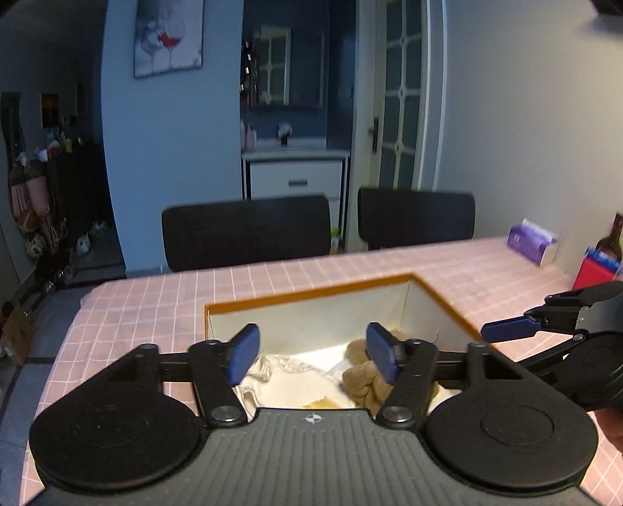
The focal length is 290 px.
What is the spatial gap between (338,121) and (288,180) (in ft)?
2.157

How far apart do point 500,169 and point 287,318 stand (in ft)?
3.139

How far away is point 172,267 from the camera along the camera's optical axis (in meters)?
0.622

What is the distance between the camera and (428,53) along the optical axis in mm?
1010

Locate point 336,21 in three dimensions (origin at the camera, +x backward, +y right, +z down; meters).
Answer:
(-1.757, 0.188, -1.929)

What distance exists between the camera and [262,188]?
194.2 cm

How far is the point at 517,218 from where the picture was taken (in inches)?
32.63

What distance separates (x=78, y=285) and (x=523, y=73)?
9.612 ft

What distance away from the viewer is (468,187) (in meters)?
1.047

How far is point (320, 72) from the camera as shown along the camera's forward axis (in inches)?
82.52

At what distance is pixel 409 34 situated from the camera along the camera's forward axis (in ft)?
4.012

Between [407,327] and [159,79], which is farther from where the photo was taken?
[159,79]

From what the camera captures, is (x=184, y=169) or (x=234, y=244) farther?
(x=184, y=169)

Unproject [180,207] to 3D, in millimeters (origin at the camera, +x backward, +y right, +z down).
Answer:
(-615, -306, -121)

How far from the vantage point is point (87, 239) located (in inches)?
89.24

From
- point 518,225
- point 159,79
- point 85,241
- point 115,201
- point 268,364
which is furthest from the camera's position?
point 85,241

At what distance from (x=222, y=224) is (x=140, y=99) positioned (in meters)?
1.381

